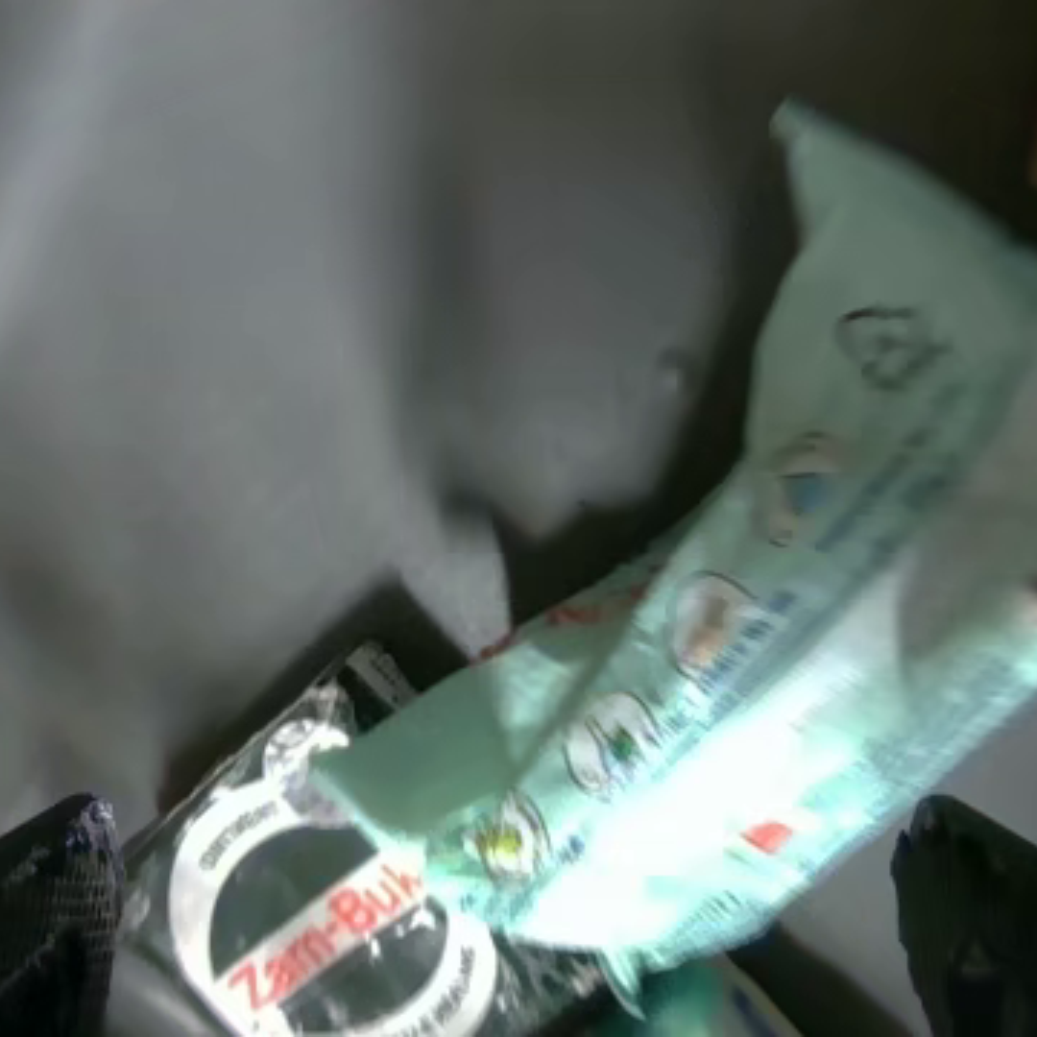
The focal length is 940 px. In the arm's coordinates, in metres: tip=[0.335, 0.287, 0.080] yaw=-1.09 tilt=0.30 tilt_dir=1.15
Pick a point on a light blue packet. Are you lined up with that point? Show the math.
Light blue packet: at (989, 479)
Where the gripper would land: (529, 733)
Offset right in the image ≈ 0.052 m
Offset up in the image ≈ 0.036 m
Image right, in the arm's axes = (cos(yaw), sin(yaw)) = (cos(-1.09), sin(-1.09)) = (0.462, -0.887)
Image up, in the arm's axes = (-sin(yaw), cos(yaw)) = (0.887, 0.462)
Move = offset right × image right + offset up × image up = 0.052 × (0.462, -0.887) + 0.036 × (0.887, 0.462) = (0.056, -0.029) m
New position = tip + move = (0.335, 0.287) + (0.056, -0.029) = (0.391, 0.258) m
Length of the move = √(0.056² + (-0.029)²) = 0.063 m
Lined up (within 0.02 m)? 0.063 ≥ 0.02, so no
